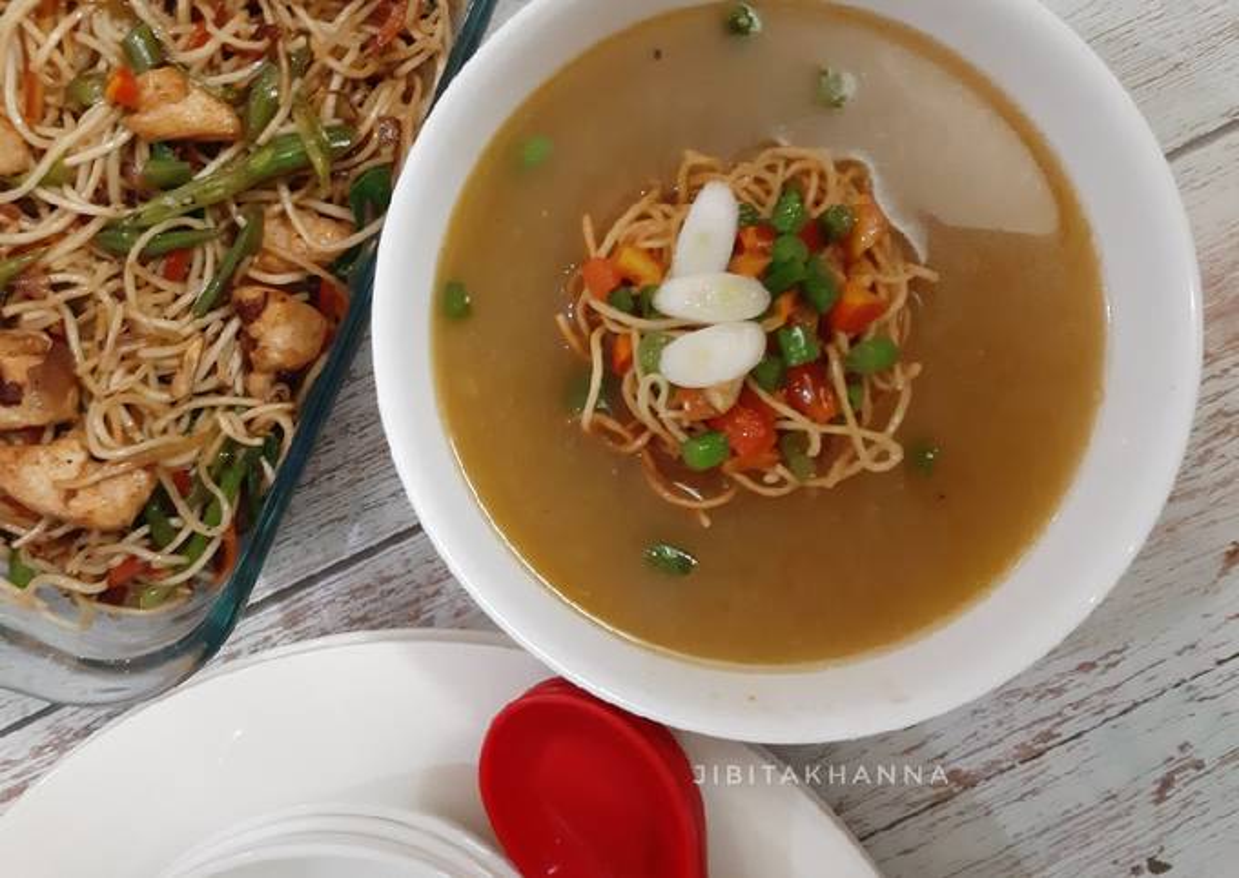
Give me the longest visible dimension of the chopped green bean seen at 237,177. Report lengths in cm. I'd put the chopped green bean seen at 237,177 at 5.6 cm.
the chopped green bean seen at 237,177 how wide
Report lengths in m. Roughly 0.007 m.
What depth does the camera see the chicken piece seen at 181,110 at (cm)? 40.7 cm.
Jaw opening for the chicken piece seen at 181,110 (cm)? Something like 1.4 cm.
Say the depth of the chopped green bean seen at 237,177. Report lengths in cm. 41.0 cm from the camera.
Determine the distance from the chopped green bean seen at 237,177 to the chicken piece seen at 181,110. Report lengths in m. Somewhere around 0.019 m.
